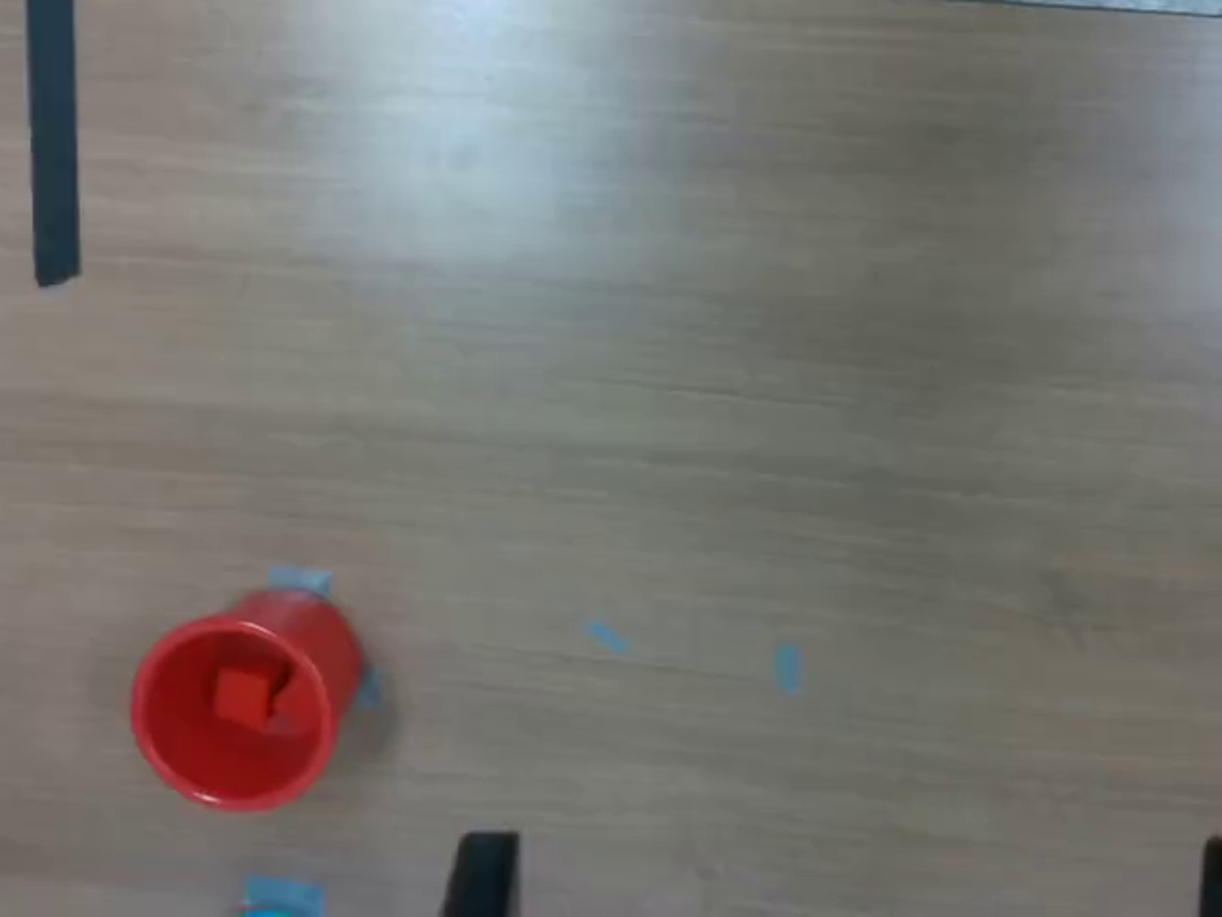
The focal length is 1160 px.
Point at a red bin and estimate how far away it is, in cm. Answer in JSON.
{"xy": [243, 692], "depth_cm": 58.0}
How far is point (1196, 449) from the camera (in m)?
0.552
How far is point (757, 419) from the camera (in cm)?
56.5
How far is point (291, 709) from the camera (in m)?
0.609
